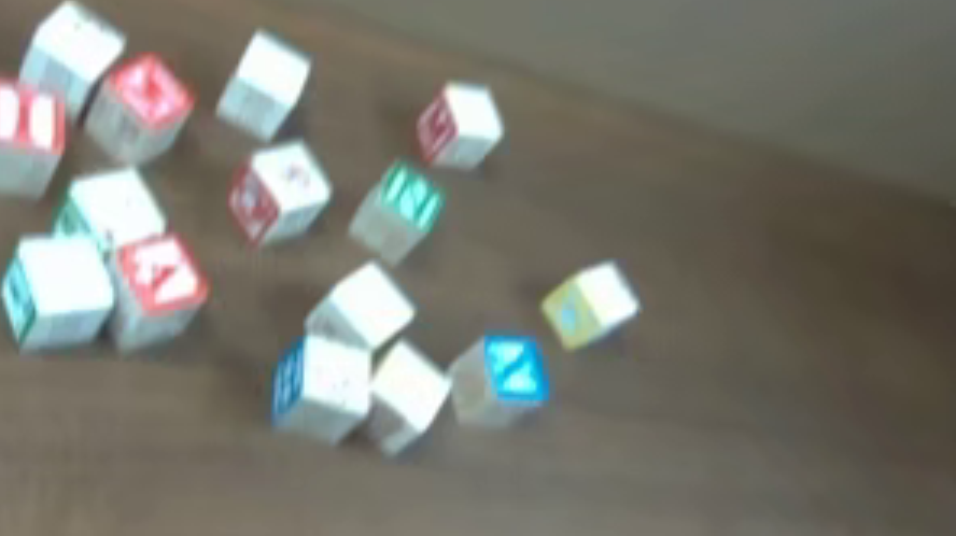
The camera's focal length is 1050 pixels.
**Question:** To push the baseball cube at 53,288 away from the pale cube at 259,98, which side of the baseball cube at 53,288 does my hand go on, right or left, from the camera's view?
**Answer:** right

**Question:** The arm must reach the baseball cube at 53,288, starting from the pale cube at 259,98; which direction across the image is that, right or left?
**Answer:** left

